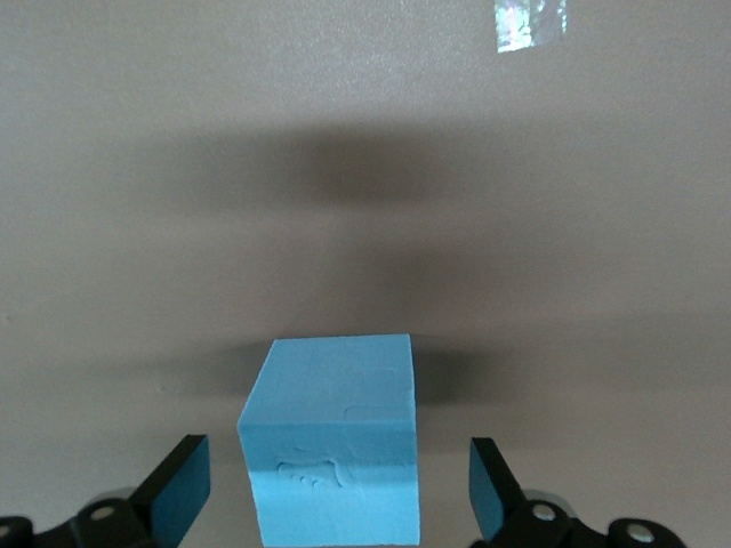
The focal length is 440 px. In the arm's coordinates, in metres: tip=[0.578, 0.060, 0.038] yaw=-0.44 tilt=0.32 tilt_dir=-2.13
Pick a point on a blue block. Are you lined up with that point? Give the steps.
Blue block: pixel (331, 451)
Going straight down, the gripper lands at: (341, 446)
Offset right in the image ~ 0.000 m
Offset up in the image ~ 0.017 m
Image right, in the arm's axes = (cos(yaw), sin(yaw)) = (cos(-0.44), sin(-0.44)) = (0.905, -0.426)
Image up, in the arm's axes = (-sin(yaw), cos(yaw)) = (0.426, 0.905)
Move = offset right * image right + offset up * image up = 0.000 * (0.905, -0.426) + 0.017 * (0.426, 0.905) = (0.007, 0.015) m
Target = tip + move = (0.578, 0.060) + (0.007, 0.015) = (0.585, 0.075) m
Distance to move = sqrt(0.007**2 + 0.015**2) = 0.017 m
Lined up (within 0.02 m)? 0.017 < 0.02, so yes
